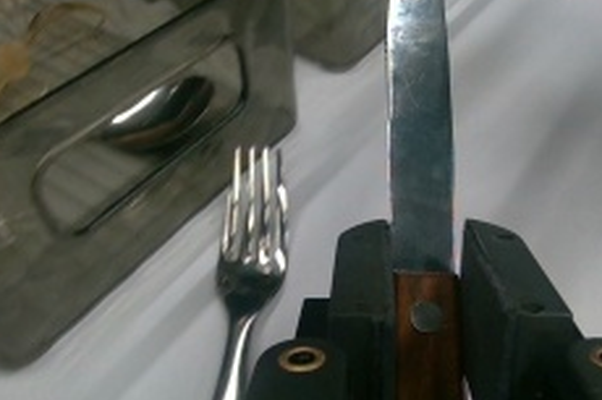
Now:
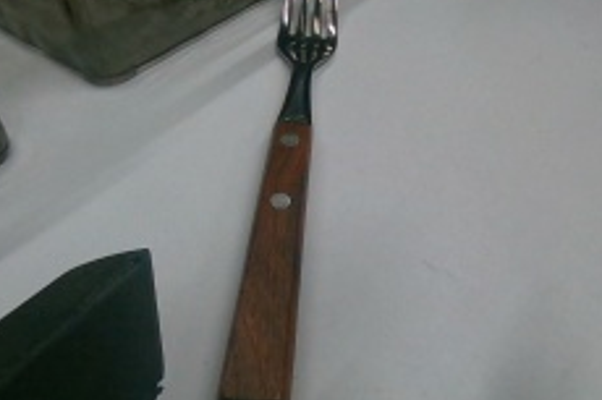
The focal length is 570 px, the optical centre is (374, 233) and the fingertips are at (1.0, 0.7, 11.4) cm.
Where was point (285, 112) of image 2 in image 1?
[221, 389]
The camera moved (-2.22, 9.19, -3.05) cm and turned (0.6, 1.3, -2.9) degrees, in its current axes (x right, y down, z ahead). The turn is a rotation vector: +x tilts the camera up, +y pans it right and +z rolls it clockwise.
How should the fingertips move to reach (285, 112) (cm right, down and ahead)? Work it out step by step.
In image 1: (221, 389)
Lens distortion: small
With the camera's turn undone = (221, 389) rotated by (-0.6, -1.3, 2.9) degrees = (199, 388)
Disparity in y = 388 − 112 = 276 px
Pixels from centre = 388 − 233 = 155 px
Depth = (focal length × move down − pixels from centre × move ahead) / disparity = (570 × 9.19 − 155 × (-3.05)) / 276 = (5238.3 − (-472.75)) / 276 = 5711.05 / 276 = 20.7 cm
Right of the camera = (x − centre x) × depth / focal length = (285 − 374) × 20.7 / 570 = -3.2 cm
Down from the camera = (y − centre y) × depth / focal length = (112 − 233) × 20.7 / 570 = -4.4 cm
Offset = (right, down, depth) − fingertips = (-3.2, -4.4, 20.7) − (1.0, 0.7, 11.4) = (-4.2, -5.1, 9.3) cm
Is that point where the fingertips would close? no
